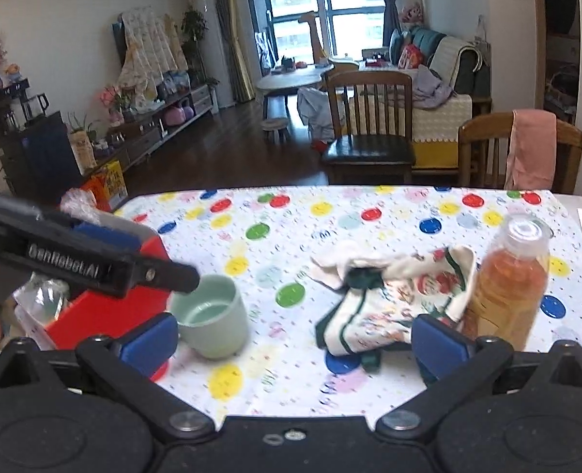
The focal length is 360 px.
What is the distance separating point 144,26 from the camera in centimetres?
315.2

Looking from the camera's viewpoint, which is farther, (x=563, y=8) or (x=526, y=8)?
(x=563, y=8)

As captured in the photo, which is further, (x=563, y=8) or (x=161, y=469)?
(x=563, y=8)

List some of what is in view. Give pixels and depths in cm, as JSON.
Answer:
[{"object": "pink towel", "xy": [529, 150], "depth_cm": 89.8}]

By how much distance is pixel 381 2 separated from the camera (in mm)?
3902

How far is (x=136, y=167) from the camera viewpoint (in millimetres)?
3246

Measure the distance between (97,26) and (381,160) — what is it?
296.3cm

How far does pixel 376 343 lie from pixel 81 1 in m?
3.62

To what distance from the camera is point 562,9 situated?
2776 millimetres

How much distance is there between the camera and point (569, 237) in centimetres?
46.4

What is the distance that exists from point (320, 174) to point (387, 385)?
2.25 meters

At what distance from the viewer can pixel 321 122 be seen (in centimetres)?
254.4

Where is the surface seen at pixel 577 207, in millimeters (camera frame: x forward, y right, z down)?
(523, 540, -54)

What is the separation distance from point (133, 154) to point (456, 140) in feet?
8.50

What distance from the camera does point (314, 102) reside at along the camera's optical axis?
2.52 m

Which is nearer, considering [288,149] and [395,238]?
[395,238]

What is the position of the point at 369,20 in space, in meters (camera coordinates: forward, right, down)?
(4.089, 1.027, -2.848)

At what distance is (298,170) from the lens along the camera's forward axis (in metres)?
2.64
